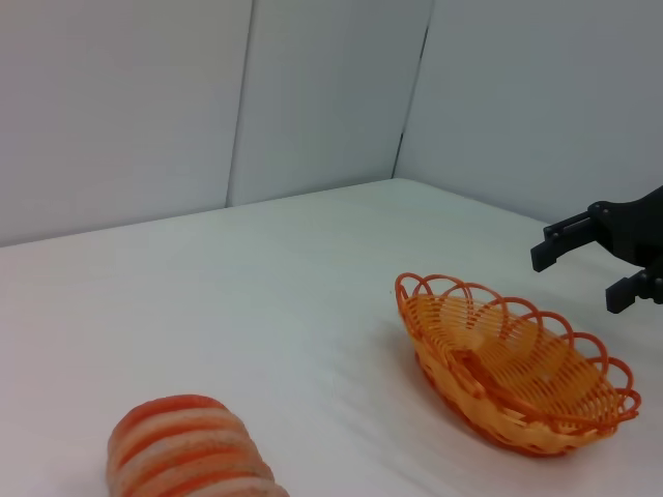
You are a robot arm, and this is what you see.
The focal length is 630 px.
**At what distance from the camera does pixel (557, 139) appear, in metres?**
0.824 metres

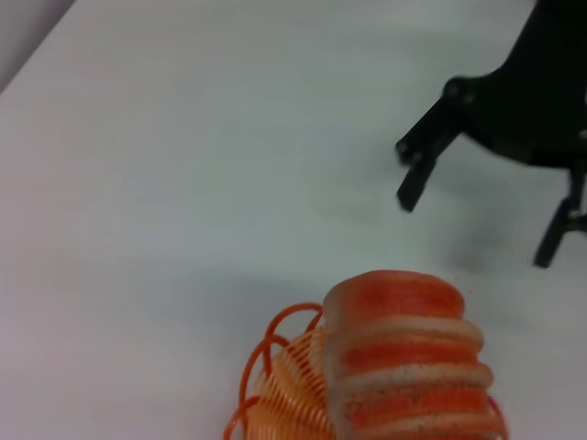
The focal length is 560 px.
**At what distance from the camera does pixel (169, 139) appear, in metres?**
0.447 metres

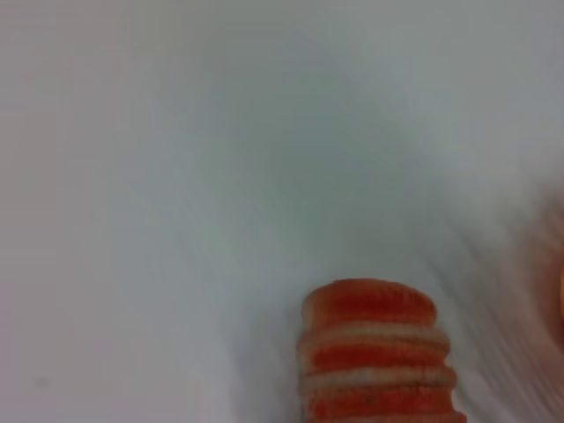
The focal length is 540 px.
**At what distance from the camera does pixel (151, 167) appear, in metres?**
0.250 metres

